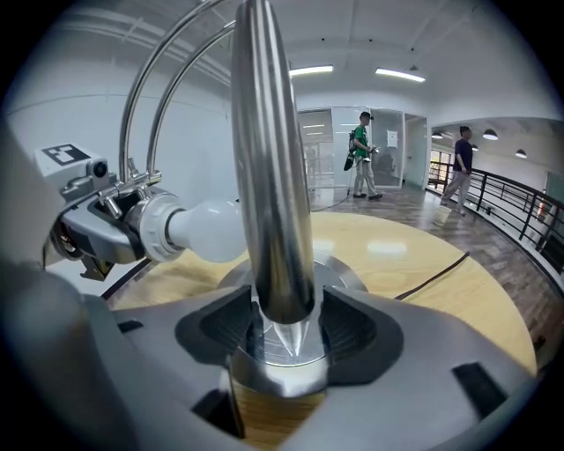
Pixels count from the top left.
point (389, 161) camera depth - 3.13 m
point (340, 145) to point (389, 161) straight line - 1.59 m
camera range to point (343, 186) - 4.01 m
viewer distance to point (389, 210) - 2.03 m
